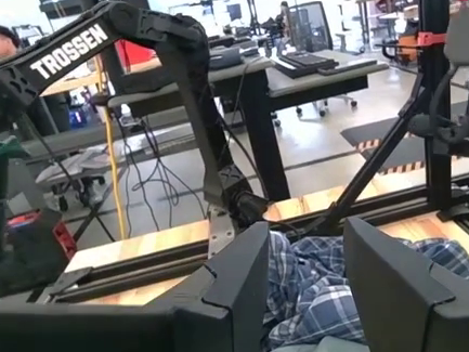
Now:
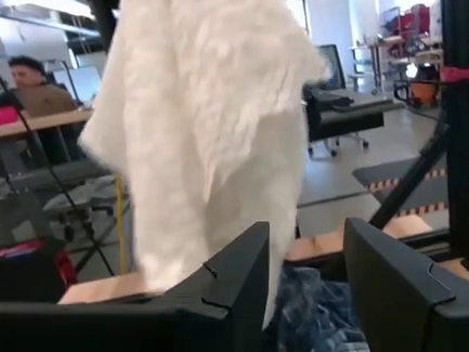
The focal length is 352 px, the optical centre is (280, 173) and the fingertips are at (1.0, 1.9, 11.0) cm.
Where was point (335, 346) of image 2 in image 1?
[318, 289]
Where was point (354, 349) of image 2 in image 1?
[335, 290]
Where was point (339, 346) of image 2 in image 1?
[322, 289]
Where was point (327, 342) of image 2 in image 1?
[312, 288]
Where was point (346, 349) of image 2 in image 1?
[327, 291]
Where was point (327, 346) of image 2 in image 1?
[312, 291]
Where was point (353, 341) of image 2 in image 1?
[335, 284]
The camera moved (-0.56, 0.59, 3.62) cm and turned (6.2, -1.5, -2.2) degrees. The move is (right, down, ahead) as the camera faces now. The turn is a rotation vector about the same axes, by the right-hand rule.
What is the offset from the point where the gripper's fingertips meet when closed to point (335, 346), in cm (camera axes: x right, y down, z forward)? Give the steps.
Same point in image 1: (318, 289)
Lens distortion: small
Without the rotation = (318, 289) rotated by (-6.2, 1.5, 2.2) degrees = (324, 335)
Parallax in x = 324 - 335 = -11 px
Pixels from centre = 324 - 280 = 44 px
Depth = (focal length * move right - pixels from centre * move ahead) / parallax = (352 * (-0.56) - 44 * 3.62) / (-11) = (-197.12 - 159.28) / (-11) = -356.4 / (-11) = 32.4 cm
Right of the camera = (x - centre x) * depth / focal length = (335 - 280) * 32.4 / 352 = 5.1 cm
Down from the camera = (y - centre y) * depth / focal length = (346 - 173) * 32.4 / 352 = 15.9 cm
Offset = (right, down, depth) - fingertips = (5.1, 15.9, 32.4) - (1.0, 1.9, 11.0) = (4.1, 14.0, 21.4) cm
Would closing now pinch that exact spot? no
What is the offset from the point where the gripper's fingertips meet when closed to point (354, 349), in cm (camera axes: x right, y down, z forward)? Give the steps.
Same point in image 1: (335, 290)
Lens distortion: small, but the shift is too small to rely on once the turn is undone
Depth: about 29.2 cm
Right of the camera = (x - centre x) * depth / focal length = (354 - 280) * 29.2 / 352 = 6.1 cm
Down from the camera = (y - centre y) * depth / focal length = (349 - 173) * 29.2 / 352 = 14.6 cm
Offset = (right, down, depth) - fingertips = (6.1, 14.6, 29.2) - (1.0, 1.9, 11.0) = (5.1, 12.7, 18.2) cm
Would closing now pinch that exact spot? no
